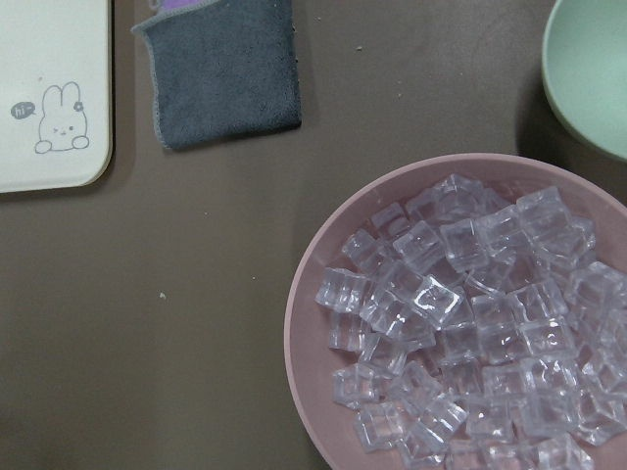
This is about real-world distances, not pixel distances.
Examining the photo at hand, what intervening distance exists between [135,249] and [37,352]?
0.454 ft

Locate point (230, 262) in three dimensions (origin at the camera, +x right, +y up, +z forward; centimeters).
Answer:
(-6.9, -2.4, 37.1)

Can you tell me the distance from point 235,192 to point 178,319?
117 mm

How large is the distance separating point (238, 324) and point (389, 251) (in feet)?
0.493

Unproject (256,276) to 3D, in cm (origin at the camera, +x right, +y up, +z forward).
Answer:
(-4.7, -3.5, 36.5)

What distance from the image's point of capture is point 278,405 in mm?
355

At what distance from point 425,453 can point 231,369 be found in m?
0.167

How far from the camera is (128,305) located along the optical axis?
0.392m

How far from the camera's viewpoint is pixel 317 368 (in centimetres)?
27.7

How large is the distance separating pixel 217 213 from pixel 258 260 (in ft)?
0.173

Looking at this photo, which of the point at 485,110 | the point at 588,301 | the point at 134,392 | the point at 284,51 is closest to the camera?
the point at 588,301

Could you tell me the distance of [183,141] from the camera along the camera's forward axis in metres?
0.374

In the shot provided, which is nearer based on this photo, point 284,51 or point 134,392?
point 284,51

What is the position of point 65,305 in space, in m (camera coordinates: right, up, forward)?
(-0.225, -0.065, 0.408)

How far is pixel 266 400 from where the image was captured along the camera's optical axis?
1.174ft

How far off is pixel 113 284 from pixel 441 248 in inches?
11.21

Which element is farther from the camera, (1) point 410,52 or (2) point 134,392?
(2) point 134,392

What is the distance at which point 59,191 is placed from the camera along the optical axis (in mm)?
415

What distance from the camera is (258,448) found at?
358mm

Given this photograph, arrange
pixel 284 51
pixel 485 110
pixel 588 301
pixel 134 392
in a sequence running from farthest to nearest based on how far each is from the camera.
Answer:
pixel 134 392 > pixel 284 51 > pixel 485 110 > pixel 588 301

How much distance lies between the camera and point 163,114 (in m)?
0.376

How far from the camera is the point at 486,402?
0.269 m

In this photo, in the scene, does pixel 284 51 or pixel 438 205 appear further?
pixel 284 51
